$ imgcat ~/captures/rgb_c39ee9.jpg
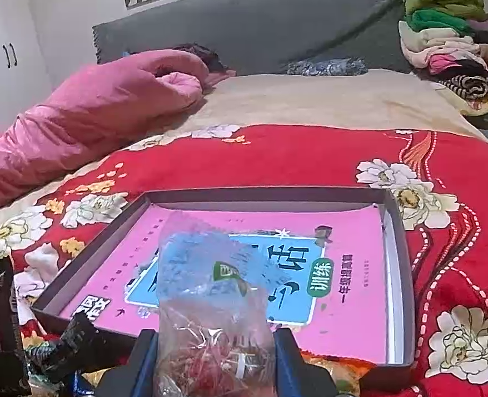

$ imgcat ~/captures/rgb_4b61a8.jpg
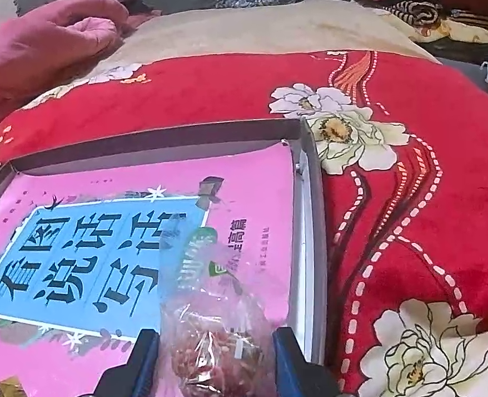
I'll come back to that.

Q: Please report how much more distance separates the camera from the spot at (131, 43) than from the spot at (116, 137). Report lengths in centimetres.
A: 72.6
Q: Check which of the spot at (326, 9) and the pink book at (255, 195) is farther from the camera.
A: spot at (326, 9)
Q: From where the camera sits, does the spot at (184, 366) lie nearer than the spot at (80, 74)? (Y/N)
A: Y
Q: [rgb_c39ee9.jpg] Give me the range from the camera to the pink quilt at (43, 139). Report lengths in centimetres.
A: 73.4
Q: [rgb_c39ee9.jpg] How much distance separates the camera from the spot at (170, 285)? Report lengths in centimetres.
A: 11.9
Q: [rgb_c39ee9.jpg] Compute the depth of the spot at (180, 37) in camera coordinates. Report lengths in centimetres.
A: 208.5
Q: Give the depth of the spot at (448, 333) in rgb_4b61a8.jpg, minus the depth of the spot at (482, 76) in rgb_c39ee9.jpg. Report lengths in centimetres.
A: -109.2
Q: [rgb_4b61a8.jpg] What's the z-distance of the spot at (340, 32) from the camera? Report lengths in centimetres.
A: 73.6
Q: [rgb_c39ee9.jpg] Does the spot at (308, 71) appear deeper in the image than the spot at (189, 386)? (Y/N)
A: Y
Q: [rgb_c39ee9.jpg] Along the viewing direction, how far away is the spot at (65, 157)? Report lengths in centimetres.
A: 75.8
